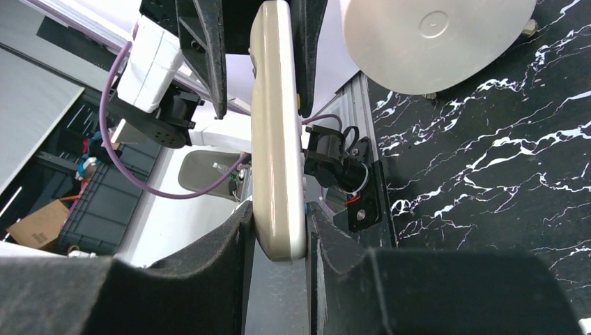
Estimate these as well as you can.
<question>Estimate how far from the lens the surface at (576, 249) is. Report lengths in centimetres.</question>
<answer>Approximately 29.2 centimetres.</answer>
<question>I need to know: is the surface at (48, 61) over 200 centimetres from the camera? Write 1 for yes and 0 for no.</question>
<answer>1</answer>
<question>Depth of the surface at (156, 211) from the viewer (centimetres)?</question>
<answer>Approximately 209.5 centimetres.</answer>
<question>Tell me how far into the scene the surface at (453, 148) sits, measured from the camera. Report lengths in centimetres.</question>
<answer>Approximately 45.1 centimetres.</answer>
